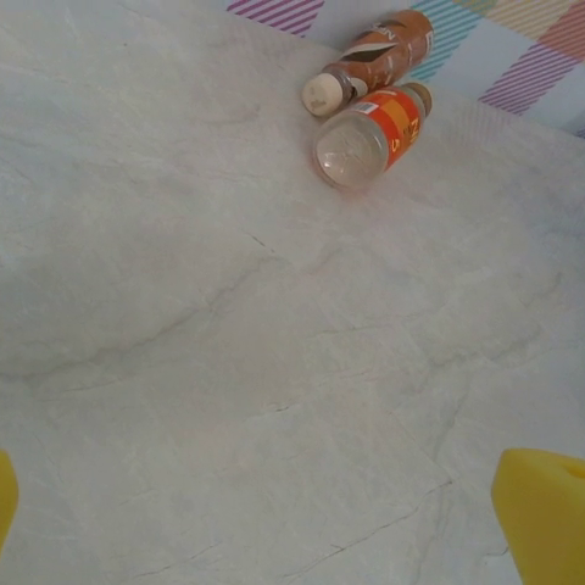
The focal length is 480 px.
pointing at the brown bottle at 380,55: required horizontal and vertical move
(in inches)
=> The offset is 4.6 inches right and 3.1 inches up.
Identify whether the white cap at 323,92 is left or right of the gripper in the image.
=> Pretty sure it's right.
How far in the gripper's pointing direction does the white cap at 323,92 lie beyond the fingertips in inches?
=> 14.5 inches more.
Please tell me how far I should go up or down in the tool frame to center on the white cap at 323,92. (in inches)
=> Around 1.9 inches up, I think.
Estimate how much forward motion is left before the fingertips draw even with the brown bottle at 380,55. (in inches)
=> About 16.0 inches.
